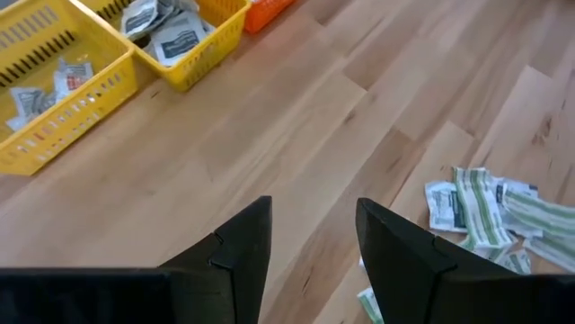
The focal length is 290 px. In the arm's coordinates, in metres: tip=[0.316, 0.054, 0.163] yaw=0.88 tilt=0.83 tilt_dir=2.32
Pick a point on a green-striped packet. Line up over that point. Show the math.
Green-striped packet: at (473, 179)
Where the gripper would land: (277, 269)
Error right in the image ≈ 0.196 m
Error up in the image ≈ 0.085 m
Image right, in the arm's axes = (cos(yaw), sin(yaw)) = (cos(0.88), sin(0.88)) = (0.637, 0.771)
Image up, in the arm's axes = (-sin(yaw), cos(yaw)) = (-0.771, 0.637)
Move = error right × image right + error up × image up = 0.196 × (0.637, 0.771) + 0.085 × (-0.771, 0.637) = (0.059, 0.205) m
Goal = tip + move = (0.316, 0.054) + (0.059, 0.205) = (0.375, 0.259) m
Distance to move = √(0.059² + 0.205²) = 0.213 m
Already lined up (within 0.02 m)? 0.213 ≥ 0.02, so no
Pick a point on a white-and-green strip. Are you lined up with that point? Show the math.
White-and-green strip: at (544, 215)
Where the gripper would land: (277, 269)
Error right in the image ≈ 0.261 m
Error up in the image ≈ 0.050 m
Image right, in the arm's axes = (cos(yaw), sin(yaw)) = (cos(0.88), sin(0.88)) = (0.637, 0.771)
Image up, in the arm's axes = (-sin(yaw), cos(yaw)) = (-0.771, 0.637)
Move = error right × image right + error up × image up = 0.261 × (0.637, 0.771) + 0.050 × (-0.771, 0.637) = (0.128, 0.233) m
Goal = tip + move = (0.316, 0.054) + (0.128, 0.233) = (0.444, 0.287) m
Distance to move = √(0.128² + 0.233²) = 0.266 m
Lined up (within 0.02 m)? 0.266 ≥ 0.02, so no
